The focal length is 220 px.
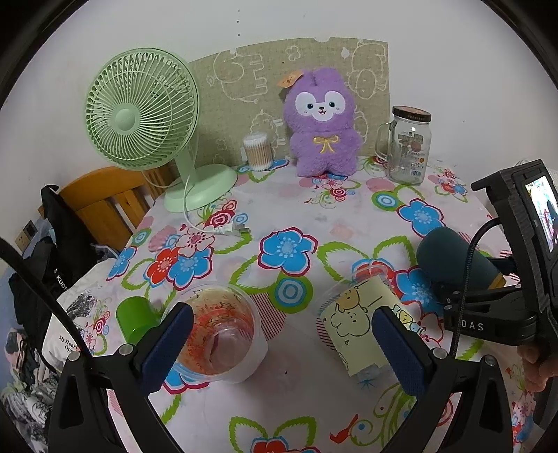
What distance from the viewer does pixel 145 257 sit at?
0.311 metres

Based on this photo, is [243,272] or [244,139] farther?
[244,139]

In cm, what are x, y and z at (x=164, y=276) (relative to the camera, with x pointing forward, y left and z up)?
(27.5, 16.8, -4.9)

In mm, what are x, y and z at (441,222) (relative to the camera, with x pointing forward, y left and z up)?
(265, -250, 32)

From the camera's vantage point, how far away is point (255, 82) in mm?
354

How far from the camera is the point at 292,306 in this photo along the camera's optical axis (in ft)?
0.715

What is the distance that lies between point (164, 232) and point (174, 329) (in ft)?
1.035

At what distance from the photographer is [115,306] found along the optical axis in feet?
0.804

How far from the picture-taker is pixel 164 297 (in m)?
0.248

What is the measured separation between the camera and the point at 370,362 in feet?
0.390

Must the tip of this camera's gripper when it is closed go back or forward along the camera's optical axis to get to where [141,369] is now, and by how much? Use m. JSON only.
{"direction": "back", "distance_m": 0.075}

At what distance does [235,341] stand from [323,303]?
0.099m

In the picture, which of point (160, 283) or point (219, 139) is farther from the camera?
point (219, 139)

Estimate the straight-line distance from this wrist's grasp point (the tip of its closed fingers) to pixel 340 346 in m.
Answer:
0.063

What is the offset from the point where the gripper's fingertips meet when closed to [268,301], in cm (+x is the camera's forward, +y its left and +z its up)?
(9.6, 1.4, -2.9)

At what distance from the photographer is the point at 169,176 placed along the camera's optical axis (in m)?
0.499

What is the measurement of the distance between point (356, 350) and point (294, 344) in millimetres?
75

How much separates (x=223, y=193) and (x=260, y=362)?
322 mm

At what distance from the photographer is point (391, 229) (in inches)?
10.72

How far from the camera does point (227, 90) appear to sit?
1.206 ft

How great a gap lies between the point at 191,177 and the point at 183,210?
0.075 metres

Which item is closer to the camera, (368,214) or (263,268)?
(263,268)

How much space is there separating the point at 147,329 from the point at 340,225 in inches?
10.81

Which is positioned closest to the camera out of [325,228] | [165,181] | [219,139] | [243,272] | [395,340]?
[395,340]

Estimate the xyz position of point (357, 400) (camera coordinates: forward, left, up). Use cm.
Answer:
(13.9, -6.6, -13.6)

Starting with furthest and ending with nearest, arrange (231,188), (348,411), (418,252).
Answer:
1. (231,188)
2. (418,252)
3. (348,411)

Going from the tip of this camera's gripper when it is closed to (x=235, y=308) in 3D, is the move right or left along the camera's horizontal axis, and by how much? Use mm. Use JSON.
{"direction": "left", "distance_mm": 39}
